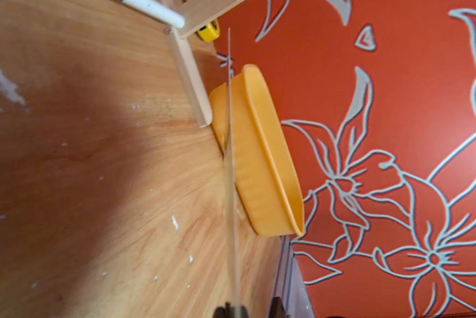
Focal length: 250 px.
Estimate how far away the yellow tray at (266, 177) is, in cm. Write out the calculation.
Real size ≈ 21.1 cm
Edge pixels: (238, 74), (281, 235)
Size in pixels = √((281 − 238)² + (235 − 74)²) = 167 px
Depth = focal length × real size / size in pixels = 250 × 21.1 / 167 = 31.6 cm
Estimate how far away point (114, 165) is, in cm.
17.1
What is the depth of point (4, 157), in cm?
11.4
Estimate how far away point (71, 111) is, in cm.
15.2
